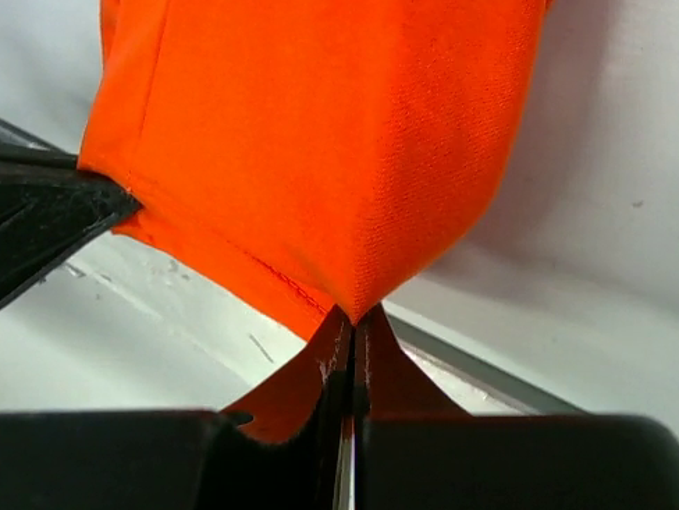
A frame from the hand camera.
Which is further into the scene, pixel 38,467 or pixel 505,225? That would be pixel 505,225.
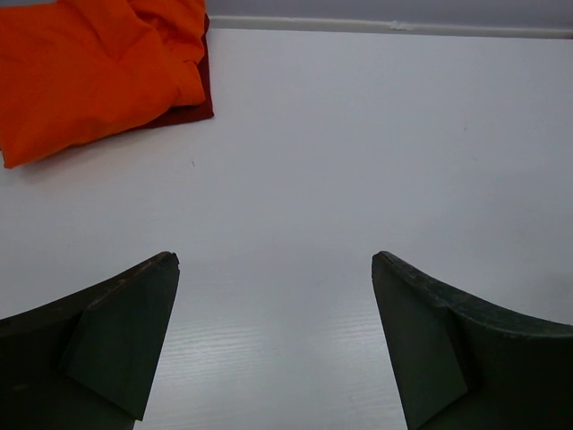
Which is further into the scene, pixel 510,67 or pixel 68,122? That would be pixel 510,67.
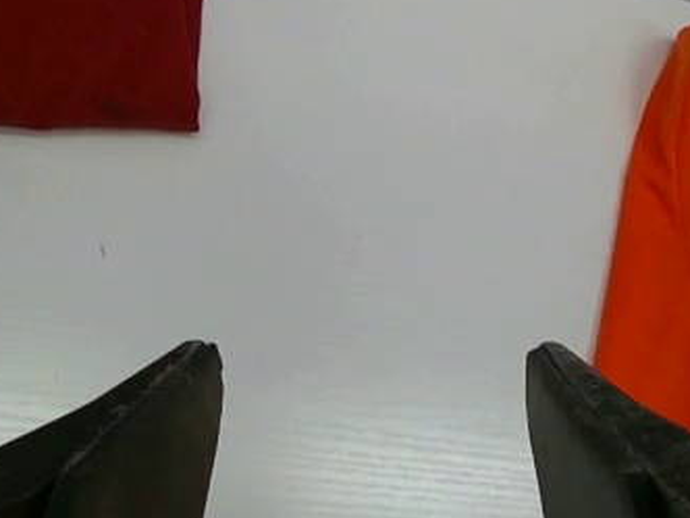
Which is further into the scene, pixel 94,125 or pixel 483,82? That would be pixel 483,82.
